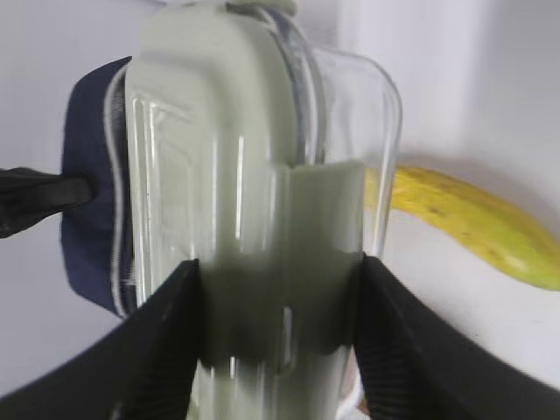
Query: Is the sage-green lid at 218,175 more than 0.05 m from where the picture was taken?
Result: yes
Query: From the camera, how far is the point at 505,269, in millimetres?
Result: Maybe 255 mm.
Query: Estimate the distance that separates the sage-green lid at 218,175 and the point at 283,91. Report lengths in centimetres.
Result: roughly 2.5 cm
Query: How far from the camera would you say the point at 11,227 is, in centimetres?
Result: It's 37.1 cm away.
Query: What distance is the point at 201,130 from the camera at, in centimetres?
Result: 10.4 cm from the camera.
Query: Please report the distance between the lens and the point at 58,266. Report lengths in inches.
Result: 30.1 in or so.
